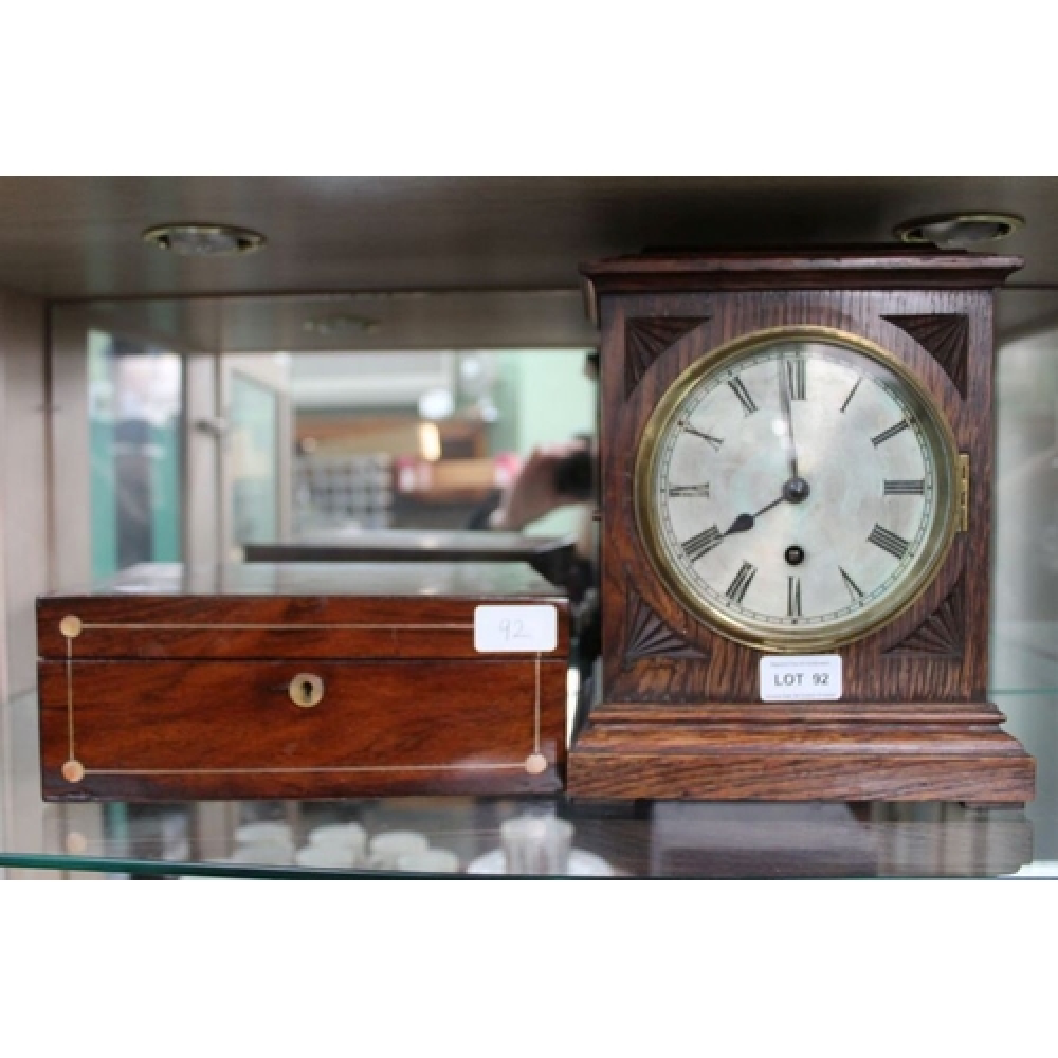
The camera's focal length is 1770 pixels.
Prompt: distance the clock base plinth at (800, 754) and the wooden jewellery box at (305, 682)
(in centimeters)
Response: The clock base plinth at (800, 754) and the wooden jewellery box at (305, 682) are 24.0 cm apart.

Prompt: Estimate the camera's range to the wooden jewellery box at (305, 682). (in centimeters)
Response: The camera is separated from the wooden jewellery box at (305, 682) by 85.7 cm.

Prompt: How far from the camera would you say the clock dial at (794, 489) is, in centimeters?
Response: The distance between the camera and the clock dial at (794, 489) comes out to 84.2 cm.

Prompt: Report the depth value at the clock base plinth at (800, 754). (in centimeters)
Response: The camera sees the clock base plinth at (800, 754) at a depth of 83.3 cm.

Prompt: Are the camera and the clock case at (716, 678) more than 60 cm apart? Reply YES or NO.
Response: YES

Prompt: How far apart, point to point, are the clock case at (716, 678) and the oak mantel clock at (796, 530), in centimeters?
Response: The Euclidean distance from the clock case at (716, 678) to the oak mantel clock at (796, 530) measures 8.1 cm.

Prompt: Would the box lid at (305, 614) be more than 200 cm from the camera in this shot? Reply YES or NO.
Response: NO

